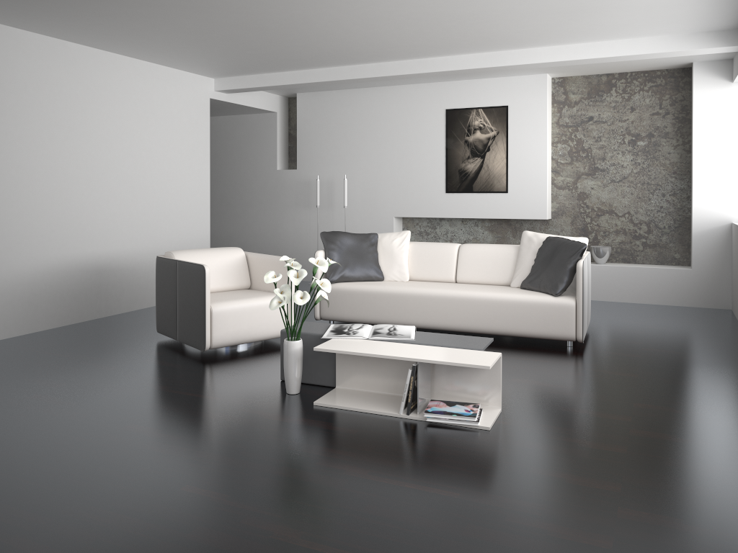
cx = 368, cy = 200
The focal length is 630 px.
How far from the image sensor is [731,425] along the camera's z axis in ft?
10.4

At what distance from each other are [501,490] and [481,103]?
5.48 meters

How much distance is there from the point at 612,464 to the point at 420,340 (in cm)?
124

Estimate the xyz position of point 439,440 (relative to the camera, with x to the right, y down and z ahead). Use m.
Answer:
(0.33, 1.13, 2.97)

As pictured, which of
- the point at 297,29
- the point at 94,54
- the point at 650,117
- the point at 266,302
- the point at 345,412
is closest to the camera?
the point at 345,412

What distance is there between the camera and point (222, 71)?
6.96 metres

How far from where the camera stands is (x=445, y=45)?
5.72m

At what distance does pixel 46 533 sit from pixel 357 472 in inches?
45.2

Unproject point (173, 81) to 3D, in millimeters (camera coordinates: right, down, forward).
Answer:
(-2088, -1275, 6771)

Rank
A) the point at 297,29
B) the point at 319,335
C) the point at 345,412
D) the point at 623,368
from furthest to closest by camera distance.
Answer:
the point at 297,29, the point at 623,368, the point at 319,335, the point at 345,412

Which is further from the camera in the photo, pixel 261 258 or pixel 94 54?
pixel 94 54

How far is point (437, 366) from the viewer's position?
11.4 feet

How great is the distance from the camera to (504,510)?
91.2 inches

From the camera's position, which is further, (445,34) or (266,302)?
(445,34)

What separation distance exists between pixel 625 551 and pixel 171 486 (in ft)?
5.48

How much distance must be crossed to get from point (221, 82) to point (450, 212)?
3082 millimetres

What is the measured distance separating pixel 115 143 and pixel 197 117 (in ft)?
4.02

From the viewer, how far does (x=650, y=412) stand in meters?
3.35

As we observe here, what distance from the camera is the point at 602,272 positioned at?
6.85m

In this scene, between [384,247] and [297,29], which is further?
[384,247]

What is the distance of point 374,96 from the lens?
7.97 m

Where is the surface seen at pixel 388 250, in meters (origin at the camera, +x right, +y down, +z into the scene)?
(0.18, 0.46, 5.82)

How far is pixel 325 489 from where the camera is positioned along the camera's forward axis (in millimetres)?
2476
